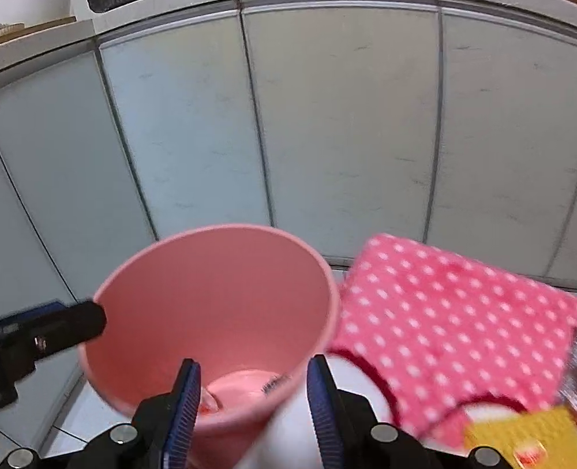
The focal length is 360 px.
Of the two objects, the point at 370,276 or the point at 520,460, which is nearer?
the point at 520,460

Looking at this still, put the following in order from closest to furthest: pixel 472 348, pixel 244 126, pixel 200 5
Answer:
pixel 472 348 → pixel 200 5 → pixel 244 126

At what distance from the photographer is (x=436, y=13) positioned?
21.53 inches

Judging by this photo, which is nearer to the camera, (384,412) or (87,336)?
(87,336)

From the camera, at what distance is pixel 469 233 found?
815 mm

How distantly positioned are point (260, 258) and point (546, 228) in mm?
793

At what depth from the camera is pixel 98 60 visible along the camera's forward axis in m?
0.718

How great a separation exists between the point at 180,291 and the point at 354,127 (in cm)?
53.2

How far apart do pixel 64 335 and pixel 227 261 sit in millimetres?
260

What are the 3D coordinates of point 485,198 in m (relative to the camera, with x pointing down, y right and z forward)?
(-0.097, 0.467, 0.749)

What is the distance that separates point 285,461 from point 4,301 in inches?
25.06

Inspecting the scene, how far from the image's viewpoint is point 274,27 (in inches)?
25.02

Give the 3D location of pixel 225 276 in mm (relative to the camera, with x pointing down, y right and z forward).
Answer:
(47, -70, 390)

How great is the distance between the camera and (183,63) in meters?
0.712

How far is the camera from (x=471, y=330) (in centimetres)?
24.0

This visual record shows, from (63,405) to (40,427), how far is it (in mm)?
94

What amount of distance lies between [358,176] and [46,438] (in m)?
0.951

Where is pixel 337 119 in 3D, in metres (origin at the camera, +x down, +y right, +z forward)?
(-0.247, 0.107, 0.730)

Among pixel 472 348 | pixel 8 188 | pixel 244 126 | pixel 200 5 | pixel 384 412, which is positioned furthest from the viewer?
pixel 244 126

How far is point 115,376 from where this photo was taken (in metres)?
0.266

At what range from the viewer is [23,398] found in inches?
20.92

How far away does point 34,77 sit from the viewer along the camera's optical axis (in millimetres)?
540

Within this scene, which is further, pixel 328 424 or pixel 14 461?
pixel 328 424
